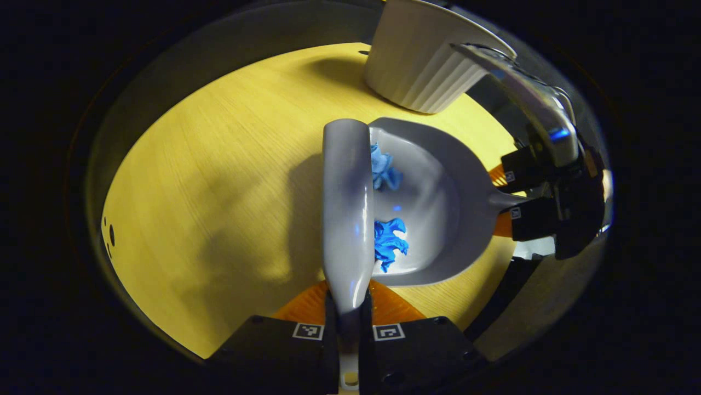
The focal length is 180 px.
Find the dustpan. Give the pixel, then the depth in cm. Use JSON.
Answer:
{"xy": [438, 203], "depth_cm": 20.0}

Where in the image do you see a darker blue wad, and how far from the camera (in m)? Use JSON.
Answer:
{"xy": [389, 241], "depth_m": 0.174}

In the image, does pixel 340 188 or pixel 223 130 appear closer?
pixel 340 188

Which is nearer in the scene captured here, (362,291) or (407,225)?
(362,291)

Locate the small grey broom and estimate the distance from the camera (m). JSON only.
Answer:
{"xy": [347, 208], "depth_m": 0.106}

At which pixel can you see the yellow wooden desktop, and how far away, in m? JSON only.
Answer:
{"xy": [219, 192], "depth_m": 0.173}

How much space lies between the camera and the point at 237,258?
159 millimetres

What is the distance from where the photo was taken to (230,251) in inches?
6.28

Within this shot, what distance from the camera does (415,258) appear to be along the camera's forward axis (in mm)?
181

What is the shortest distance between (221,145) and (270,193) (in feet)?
0.40

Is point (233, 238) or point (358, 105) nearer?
point (233, 238)

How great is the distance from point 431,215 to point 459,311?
19.3cm

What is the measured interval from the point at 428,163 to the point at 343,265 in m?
0.18

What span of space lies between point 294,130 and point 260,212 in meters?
0.13

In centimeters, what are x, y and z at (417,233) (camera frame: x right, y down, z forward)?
(7.7, 4.2, 18.8)

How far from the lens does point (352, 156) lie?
0.11m

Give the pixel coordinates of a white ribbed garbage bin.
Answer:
(427, 66)

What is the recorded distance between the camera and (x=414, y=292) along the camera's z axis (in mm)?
184

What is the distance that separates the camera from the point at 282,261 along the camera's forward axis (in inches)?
6.60

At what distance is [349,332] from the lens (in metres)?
0.08

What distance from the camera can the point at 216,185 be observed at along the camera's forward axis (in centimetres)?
17.4

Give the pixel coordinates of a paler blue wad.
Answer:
[383,170]

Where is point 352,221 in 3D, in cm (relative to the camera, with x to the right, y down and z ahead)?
(0.1, 1.4, 10.5)
